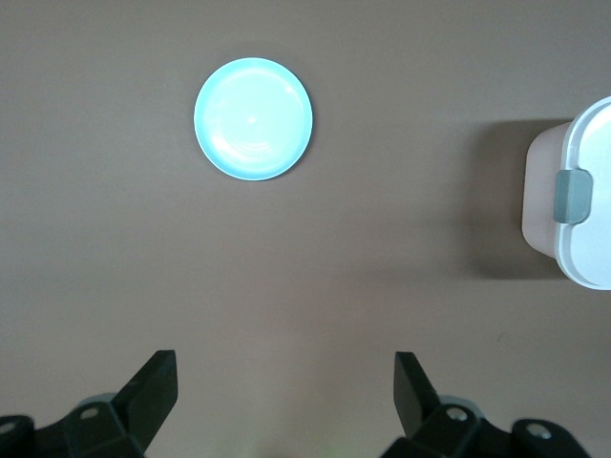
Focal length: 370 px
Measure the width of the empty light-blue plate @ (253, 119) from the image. My estimate is 187 mm.
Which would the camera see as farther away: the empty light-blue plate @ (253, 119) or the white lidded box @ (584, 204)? That would be the empty light-blue plate.
